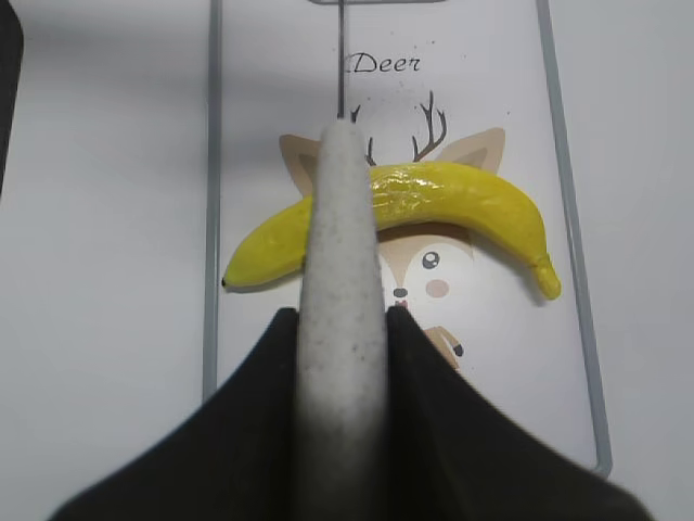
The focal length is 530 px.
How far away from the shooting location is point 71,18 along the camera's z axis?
360mm

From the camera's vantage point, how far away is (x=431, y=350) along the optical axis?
9.8 centimetres

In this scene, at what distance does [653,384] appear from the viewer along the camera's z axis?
0.306 metres

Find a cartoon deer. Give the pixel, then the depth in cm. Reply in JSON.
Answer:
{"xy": [434, 262], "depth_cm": 31.6}

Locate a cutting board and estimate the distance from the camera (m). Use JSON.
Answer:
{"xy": [272, 98], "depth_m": 0.342}

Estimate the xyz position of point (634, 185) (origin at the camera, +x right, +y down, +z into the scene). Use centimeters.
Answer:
(17.6, -3.4, 33.0)

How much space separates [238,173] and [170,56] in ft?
0.311

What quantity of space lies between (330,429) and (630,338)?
0.279 metres

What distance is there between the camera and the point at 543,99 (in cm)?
34.0

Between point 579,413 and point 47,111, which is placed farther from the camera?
point 47,111

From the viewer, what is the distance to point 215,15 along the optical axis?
14.09 inches

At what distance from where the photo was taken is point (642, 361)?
0.309 metres

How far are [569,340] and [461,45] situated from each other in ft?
0.644

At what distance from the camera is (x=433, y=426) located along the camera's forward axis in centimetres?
7.5

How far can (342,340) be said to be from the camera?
0.315ft

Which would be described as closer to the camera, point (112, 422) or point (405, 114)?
point (112, 422)

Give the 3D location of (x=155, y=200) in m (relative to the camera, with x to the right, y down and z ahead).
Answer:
(-0.120, -0.025, 0.332)

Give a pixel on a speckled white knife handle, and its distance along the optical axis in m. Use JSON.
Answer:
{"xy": [342, 272], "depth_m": 0.104}

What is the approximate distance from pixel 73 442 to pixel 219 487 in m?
0.292

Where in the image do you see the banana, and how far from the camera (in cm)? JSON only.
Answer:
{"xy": [434, 207], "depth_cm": 29.3}

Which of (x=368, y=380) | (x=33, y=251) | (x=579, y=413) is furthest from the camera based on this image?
(x=33, y=251)
